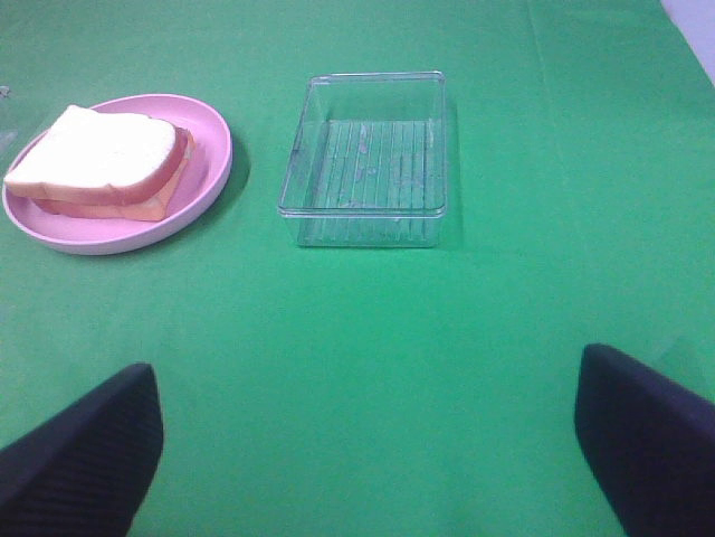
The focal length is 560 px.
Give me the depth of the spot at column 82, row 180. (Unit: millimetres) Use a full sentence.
The depth at the spot at column 82, row 180 is 480 mm.

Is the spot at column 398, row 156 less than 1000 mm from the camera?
Yes

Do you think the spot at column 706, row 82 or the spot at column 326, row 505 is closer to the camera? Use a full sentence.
Of the spot at column 706, row 82 and the spot at column 326, row 505, the lower depth value goes to the spot at column 326, row 505.

